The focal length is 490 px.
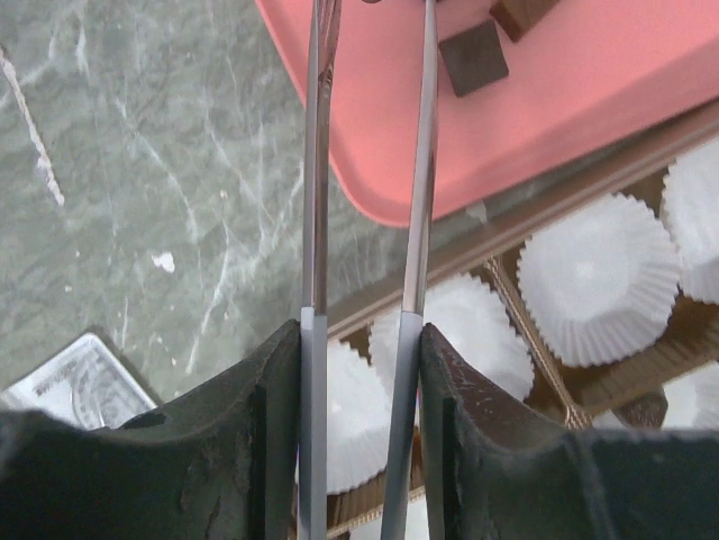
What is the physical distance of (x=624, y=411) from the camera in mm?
262

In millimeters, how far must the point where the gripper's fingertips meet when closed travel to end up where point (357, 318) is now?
76

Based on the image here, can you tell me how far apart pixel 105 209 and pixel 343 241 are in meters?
0.136

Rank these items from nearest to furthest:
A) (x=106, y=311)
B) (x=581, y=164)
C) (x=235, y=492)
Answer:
1. (x=235, y=492)
2. (x=581, y=164)
3. (x=106, y=311)

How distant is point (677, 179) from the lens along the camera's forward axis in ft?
0.780

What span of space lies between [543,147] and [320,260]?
0.163 m

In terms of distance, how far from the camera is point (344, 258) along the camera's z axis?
0.272 m

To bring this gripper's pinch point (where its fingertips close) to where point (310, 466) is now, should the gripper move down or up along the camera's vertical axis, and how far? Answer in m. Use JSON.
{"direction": "down", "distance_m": 0.030}

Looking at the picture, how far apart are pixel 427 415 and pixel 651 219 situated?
0.182m

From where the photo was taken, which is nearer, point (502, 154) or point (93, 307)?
point (502, 154)

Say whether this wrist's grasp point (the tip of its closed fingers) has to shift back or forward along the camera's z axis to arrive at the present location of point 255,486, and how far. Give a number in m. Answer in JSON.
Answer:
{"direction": "back", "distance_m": 0.062}

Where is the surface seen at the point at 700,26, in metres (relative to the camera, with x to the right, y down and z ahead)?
(0.164, -0.117, 0.223)

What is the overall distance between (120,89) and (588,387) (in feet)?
0.942

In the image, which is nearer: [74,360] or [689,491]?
[689,491]

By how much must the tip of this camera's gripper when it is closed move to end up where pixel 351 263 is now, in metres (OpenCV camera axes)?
(-0.006, -0.022, 0.123)

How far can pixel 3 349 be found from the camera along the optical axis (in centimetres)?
30.8

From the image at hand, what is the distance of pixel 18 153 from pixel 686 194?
1.180 ft

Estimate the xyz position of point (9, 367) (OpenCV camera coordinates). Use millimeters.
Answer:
(-218, 61, 311)

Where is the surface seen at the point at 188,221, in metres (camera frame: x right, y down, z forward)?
(-0.095, -0.027, 0.276)

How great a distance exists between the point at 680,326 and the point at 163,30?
304mm

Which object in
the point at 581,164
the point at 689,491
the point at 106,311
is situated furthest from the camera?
the point at 106,311

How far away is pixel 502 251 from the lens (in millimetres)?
204

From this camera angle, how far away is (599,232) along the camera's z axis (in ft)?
0.803

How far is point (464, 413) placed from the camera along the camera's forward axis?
7.8 centimetres

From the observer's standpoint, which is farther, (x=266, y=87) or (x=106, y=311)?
(x=106, y=311)

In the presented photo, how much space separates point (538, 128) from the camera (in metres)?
0.242

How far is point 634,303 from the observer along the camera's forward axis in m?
0.250
